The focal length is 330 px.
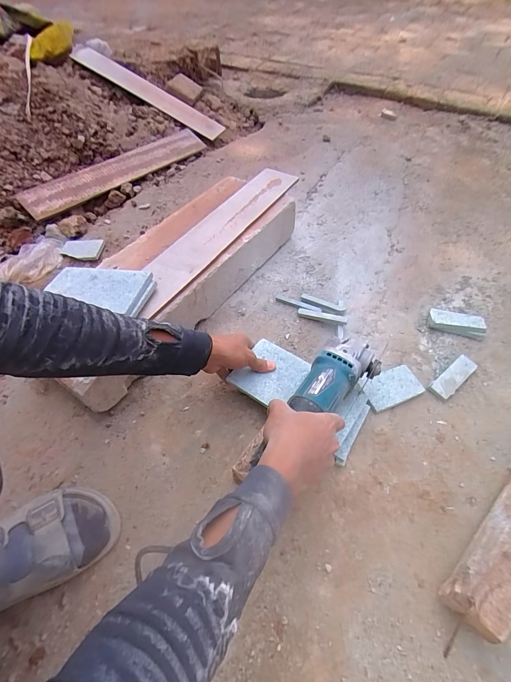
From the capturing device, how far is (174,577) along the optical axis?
8.88 inches

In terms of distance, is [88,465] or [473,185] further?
[473,185]

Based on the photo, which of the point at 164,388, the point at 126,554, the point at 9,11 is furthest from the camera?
the point at 9,11

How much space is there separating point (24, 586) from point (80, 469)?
15.5 centimetres

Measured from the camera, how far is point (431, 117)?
4.334 feet

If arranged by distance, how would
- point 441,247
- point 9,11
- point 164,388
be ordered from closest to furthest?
point 164,388 → point 441,247 → point 9,11

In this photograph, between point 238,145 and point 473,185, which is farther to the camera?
point 238,145

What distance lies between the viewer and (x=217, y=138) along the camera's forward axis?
4.034 ft

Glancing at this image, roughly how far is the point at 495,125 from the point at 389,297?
1102mm

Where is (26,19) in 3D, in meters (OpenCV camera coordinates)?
(-0.952, -1.337, 1.369)

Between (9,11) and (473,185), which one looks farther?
(9,11)

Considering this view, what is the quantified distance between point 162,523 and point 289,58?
1965 millimetres

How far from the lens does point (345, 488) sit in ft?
1.54

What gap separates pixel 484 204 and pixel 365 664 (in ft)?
3.54

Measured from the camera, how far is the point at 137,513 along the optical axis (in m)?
0.46

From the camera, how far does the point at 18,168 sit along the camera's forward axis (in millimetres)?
915

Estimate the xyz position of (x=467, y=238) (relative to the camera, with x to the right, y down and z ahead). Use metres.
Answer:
(0.536, -0.258, 0.831)

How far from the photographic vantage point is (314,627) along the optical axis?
377mm

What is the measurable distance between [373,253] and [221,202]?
1.252ft

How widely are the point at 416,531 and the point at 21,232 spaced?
1.05 m

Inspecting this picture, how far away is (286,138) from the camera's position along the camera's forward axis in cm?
121.1

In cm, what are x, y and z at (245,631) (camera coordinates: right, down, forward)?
(-1.2, 33.5, 37.9)

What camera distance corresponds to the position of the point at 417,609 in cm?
38.6
